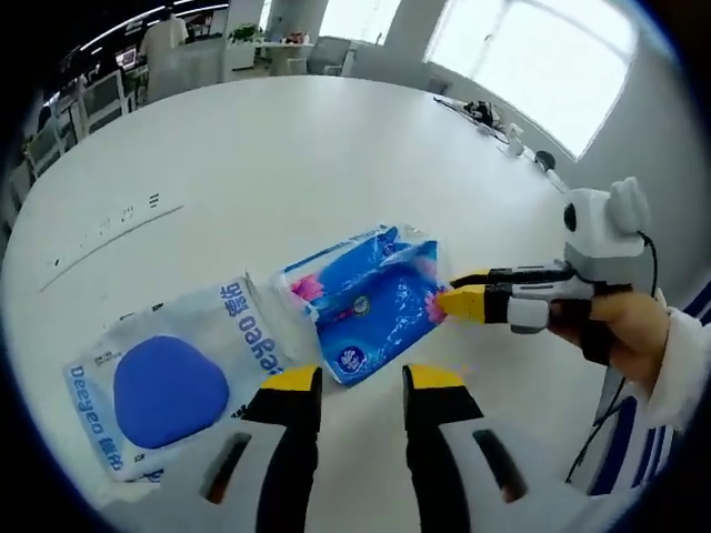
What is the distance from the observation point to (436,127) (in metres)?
0.546

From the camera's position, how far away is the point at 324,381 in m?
0.151

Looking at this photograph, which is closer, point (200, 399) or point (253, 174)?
point (200, 399)

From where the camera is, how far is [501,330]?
215 mm

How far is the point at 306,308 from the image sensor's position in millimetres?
139

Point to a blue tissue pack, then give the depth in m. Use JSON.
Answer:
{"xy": [372, 302], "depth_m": 0.182}

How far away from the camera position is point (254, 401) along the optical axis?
0.073 metres

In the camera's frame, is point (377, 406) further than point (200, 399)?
Yes

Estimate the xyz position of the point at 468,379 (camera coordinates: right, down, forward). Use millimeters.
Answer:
(94, 103, 176)

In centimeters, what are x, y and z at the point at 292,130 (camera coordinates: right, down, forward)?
(-11.8, -22.4, 33.6)

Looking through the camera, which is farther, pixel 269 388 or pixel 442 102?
pixel 442 102

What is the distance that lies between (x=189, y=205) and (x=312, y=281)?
0.170m

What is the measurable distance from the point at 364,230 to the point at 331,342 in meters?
0.127

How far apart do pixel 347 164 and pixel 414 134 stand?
9.76 inches

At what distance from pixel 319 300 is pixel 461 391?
95mm

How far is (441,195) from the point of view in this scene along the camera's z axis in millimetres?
326

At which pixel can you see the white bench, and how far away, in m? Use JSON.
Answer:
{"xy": [277, 156], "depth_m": 0.283}

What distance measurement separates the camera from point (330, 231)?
0.755ft

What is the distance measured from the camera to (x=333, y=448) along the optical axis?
123 mm
